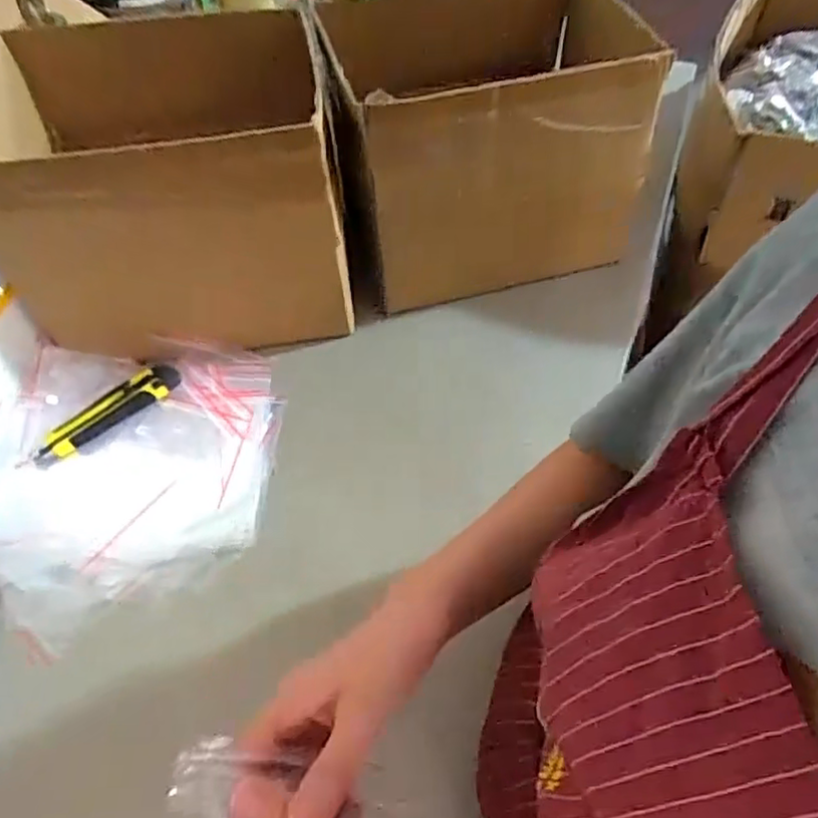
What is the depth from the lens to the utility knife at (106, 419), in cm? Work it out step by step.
Opposite edges: (34, 462), (176, 367)
Real size across the line of sight ~ 17.2 cm
Size in the image = sqrt((176 - 34)**2 + (462 - 367)**2) = 171 px
Focal length ~ 650 px
Depth = focal length * real size / size in the image = 650 * 17.2 / 171 = 65.4 cm
